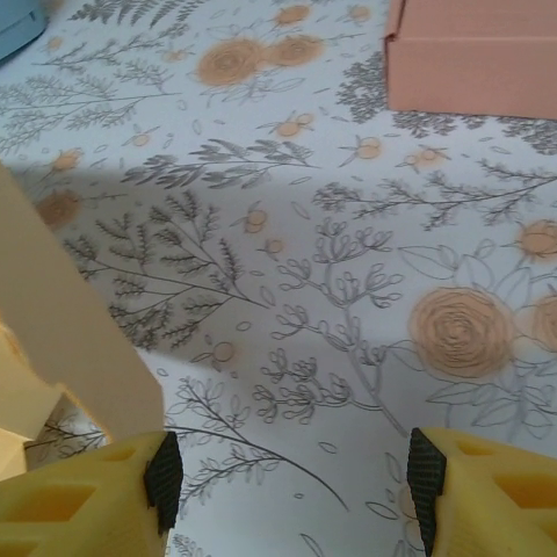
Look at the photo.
Q: Alignment check: must the finished pink box at (533, 58) move left or right in the picture to be in line with the fixed gripper?
A: Left.
Q: Which vertical image direction gets the gripper lined up with the finished pink box at (533, 58)?
A: Up.
Q: With a forward move of 6.7 cm, do the fingertips end up beyond where they'd be level with the finished pink box at (533, 58)? (yes/no)
A: No.
